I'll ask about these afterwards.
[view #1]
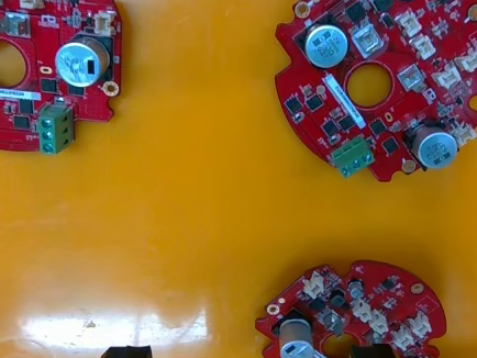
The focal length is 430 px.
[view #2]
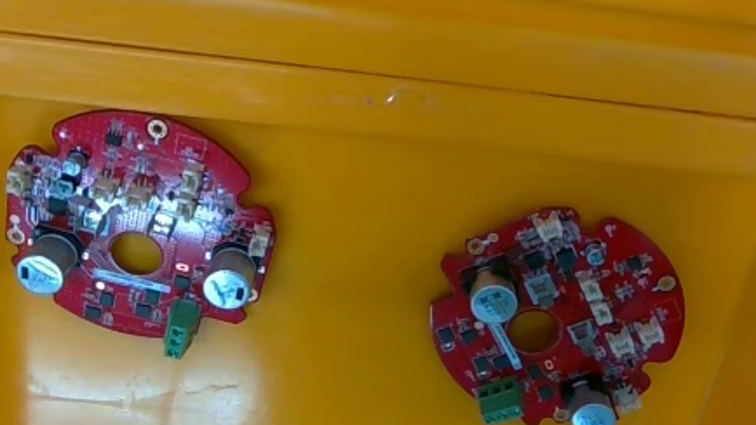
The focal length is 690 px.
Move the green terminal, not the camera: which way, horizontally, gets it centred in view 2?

left

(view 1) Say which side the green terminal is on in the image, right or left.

left

